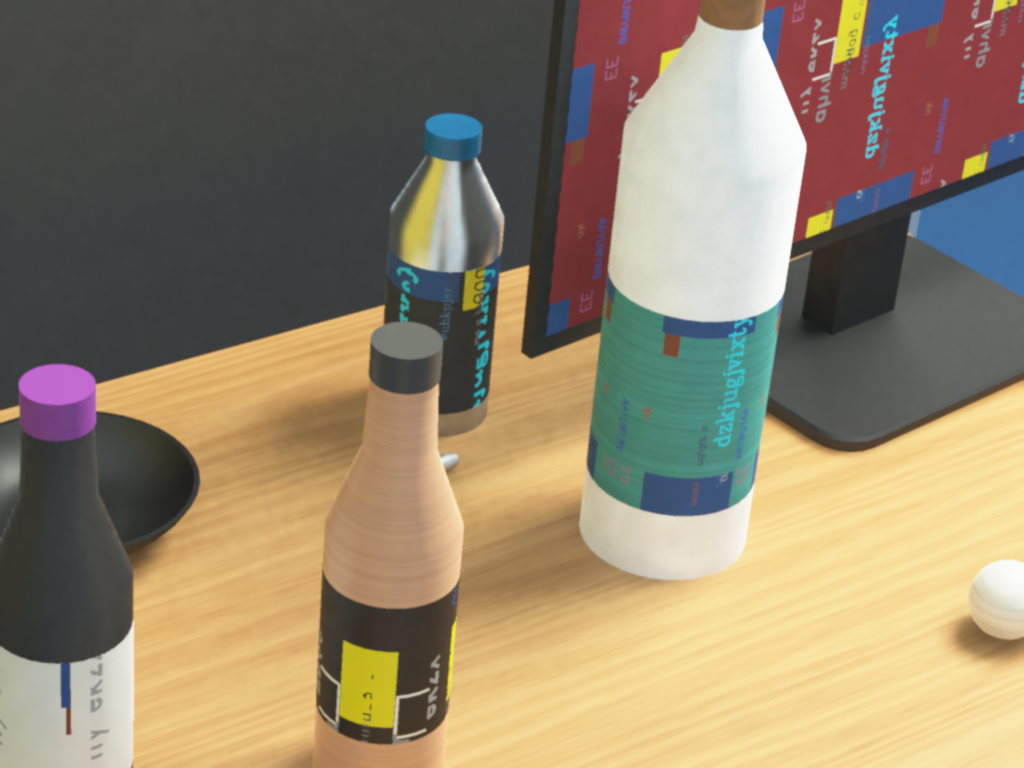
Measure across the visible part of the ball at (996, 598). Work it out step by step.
Actual span ~ 3.7 cm
Opposite edges: (996, 562), (996, 637)
Span in pixels = 637 - 562 = 75 px
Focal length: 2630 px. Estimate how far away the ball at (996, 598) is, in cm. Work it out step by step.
Distance = focal length * actual span / span in pixels = 2630 * 3.7 / 75 = 129.7 cm
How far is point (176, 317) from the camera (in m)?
1.681
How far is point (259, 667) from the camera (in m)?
1.265
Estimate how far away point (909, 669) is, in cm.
130.4
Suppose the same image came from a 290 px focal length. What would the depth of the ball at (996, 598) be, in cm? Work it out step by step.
Distance = focal length * actual span / span in pixels = 290 * 3.7 / 75 = 14.3 cm
